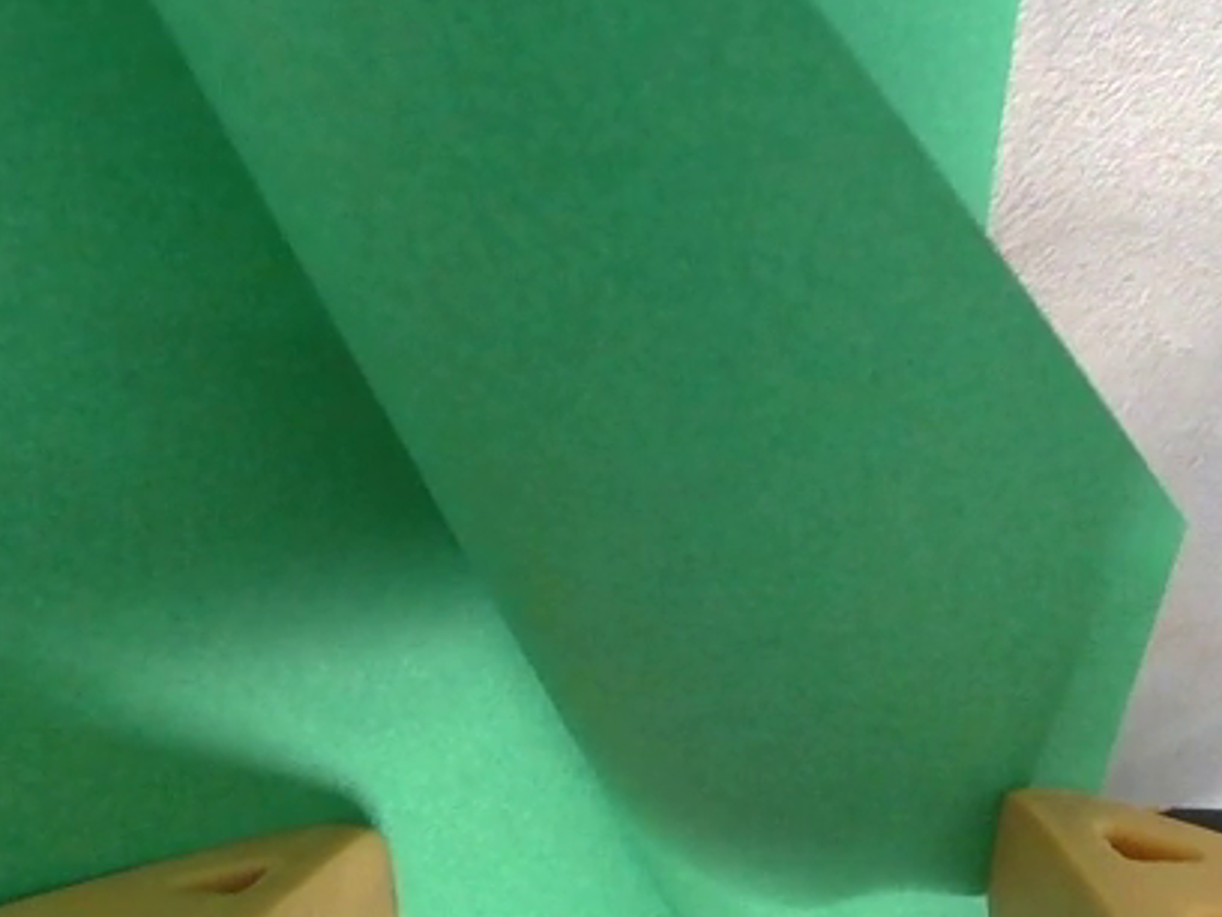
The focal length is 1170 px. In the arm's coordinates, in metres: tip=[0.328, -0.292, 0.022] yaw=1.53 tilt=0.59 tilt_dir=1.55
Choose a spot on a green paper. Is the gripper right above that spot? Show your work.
Green paper: pixel (100, 585)
Spot straight below the gripper: (665, 847)
Offset right in the image ≈ -0.035 m
Offset up in the image ≈ 0.033 m
Image right, in the arm's axes = (cos(yaw), sin(yaw)) = (cos(1.53), sin(1.53)) = (0.041, 0.999)
Image up, in the arm's axes = (-sin(yaw), cos(yaw)) = (-0.999, 0.041)
Move = offset right × image right + offset up × image up = -0.035 × (0.041, 0.999) + 0.033 × (-0.999, 0.041) = (-0.034, -0.034) m
New position = tip + move = (0.328, -0.292) + (-0.034, -0.034) = (0.294, -0.326) m
Length of the move = √((-0.034)² + (-0.034)²) = 0.048 m
Lined up (within 0.02 m)? 0.048 ≥ 0.02, so no
